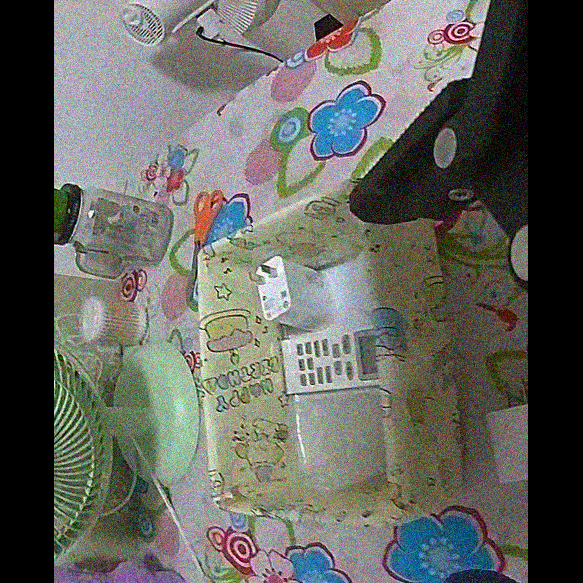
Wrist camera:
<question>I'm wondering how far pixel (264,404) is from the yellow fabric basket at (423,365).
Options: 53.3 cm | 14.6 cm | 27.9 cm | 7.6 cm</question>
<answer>14.6 cm</answer>
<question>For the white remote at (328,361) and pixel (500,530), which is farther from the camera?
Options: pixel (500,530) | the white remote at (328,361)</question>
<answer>the white remote at (328,361)</answer>
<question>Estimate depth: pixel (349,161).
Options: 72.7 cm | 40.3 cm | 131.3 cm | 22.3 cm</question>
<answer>40.3 cm</answer>
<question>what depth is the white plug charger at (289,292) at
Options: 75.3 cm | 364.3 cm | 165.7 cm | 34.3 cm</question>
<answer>34.3 cm</answer>
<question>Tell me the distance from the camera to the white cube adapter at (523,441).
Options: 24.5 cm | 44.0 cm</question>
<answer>24.5 cm</answer>
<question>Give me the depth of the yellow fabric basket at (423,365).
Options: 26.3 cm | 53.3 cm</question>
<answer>26.3 cm</answer>
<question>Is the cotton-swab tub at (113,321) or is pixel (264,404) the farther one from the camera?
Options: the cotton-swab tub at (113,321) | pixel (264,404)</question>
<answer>the cotton-swab tub at (113,321)</answer>
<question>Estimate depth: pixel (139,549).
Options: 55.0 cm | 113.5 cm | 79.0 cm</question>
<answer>55.0 cm</answer>
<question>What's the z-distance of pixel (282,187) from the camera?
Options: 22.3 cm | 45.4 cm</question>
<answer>45.4 cm</answer>
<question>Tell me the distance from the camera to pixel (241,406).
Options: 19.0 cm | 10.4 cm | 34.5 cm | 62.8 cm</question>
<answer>34.5 cm</answer>
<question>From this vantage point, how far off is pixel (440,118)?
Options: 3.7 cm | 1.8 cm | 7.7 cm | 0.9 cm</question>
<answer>7.7 cm</answer>
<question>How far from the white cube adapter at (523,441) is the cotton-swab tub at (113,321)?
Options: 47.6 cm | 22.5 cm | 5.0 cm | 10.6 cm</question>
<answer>47.6 cm</answer>
